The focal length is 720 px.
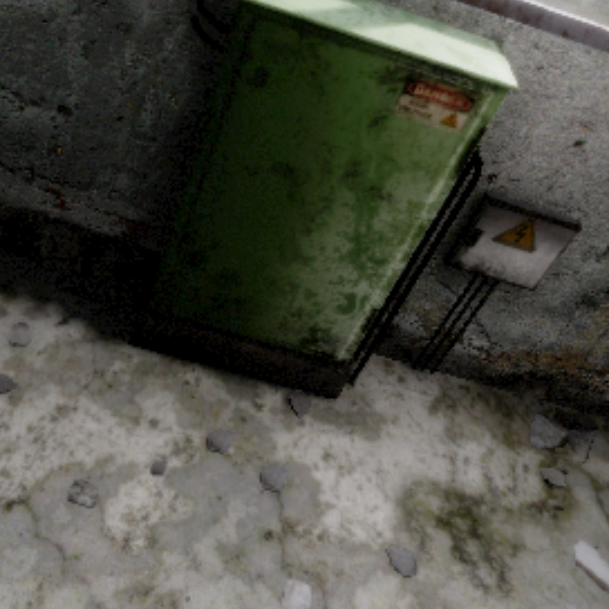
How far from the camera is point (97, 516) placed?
391 centimetres

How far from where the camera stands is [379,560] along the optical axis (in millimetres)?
4327

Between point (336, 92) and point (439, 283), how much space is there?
1.88m

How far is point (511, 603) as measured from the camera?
14.6ft

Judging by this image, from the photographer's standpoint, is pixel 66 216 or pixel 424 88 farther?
pixel 66 216

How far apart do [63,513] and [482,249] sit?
2840mm

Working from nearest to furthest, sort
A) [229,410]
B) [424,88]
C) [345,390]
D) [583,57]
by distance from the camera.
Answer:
[424,88], [583,57], [229,410], [345,390]

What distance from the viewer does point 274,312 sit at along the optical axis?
4.44 meters

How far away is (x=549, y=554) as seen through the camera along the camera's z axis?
4.77 meters

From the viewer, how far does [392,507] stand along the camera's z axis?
4591mm

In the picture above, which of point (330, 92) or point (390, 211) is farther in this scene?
point (390, 211)

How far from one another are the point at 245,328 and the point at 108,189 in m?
1.22

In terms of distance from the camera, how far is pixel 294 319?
447cm

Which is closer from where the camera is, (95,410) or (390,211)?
(390,211)

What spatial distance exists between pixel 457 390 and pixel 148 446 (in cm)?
232

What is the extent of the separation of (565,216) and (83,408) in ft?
10.1

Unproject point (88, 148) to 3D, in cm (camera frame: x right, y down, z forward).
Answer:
(-131, -95, 418)

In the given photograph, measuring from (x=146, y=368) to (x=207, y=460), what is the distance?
2.32 feet

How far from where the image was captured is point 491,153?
4.10 m

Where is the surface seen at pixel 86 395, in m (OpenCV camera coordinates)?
(-1.31, 0.51, 4.34)

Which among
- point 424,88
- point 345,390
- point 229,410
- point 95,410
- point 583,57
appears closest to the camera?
point 424,88

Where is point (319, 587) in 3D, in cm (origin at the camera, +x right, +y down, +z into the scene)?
(6, 146, 410)

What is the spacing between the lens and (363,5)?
11.0 ft
